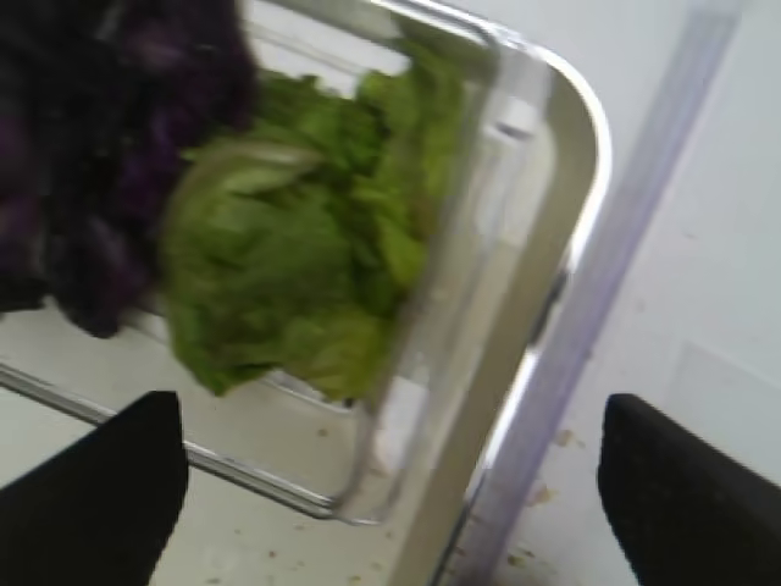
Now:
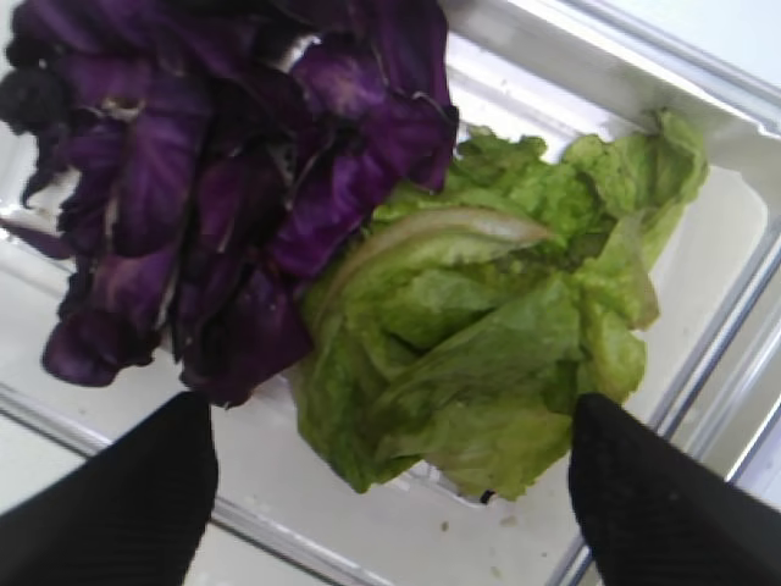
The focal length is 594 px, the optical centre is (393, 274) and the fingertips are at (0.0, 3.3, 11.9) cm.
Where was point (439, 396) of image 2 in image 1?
[279, 311]
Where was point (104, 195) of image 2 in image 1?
out of view
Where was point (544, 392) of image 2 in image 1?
[360, 298]
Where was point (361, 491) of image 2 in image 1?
[220, 395]
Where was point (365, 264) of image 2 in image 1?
[182, 199]
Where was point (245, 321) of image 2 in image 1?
[96, 259]
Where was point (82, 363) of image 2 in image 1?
out of view
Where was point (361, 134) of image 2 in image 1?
[166, 87]
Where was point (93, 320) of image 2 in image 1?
out of view
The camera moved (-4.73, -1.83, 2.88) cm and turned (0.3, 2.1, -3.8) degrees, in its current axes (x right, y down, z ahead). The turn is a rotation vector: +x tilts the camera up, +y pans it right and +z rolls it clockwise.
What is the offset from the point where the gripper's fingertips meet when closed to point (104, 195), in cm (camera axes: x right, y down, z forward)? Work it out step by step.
In image 1: out of view, so can't triangulate
Depth: about 16.0 cm
Right of the camera = (x - centre x) * depth / focal length = (104 - 393) * 16.0 / 594 = -7.8 cm
Down from the camera = (y - centre y) * depth / focal length = (195 - 274) * 16.0 / 594 = -2.1 cm
Offset = (right, down, depth) - fingertips = (-7.8, -2.1, 16.0) - (0.0, 3.3, 11.9) = (-7.8, -5.4, 4.1) cm
Would the fingertips close on that exact spot? no
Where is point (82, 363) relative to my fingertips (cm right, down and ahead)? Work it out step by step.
In image 1: out of view, so can't triangulate
Depth: about 14.9 cm
Right of the camera = (x - centre x) * depth / focal length = (82 - 393) * 14.9 / 594 = -7.8 cm
Down from the camera = (y - centre y) * depth / focal length = (363 - 274) * 14.9 / 594 = 2.2 cm
Offset = (right, down, depth) - fingertips = (-7.8, 2.2, 14.9) - (0.0, 3.3, 11.9) = (-7.8, -1.1, 3.0) cm
Would the fingertips close on that exact spot? no
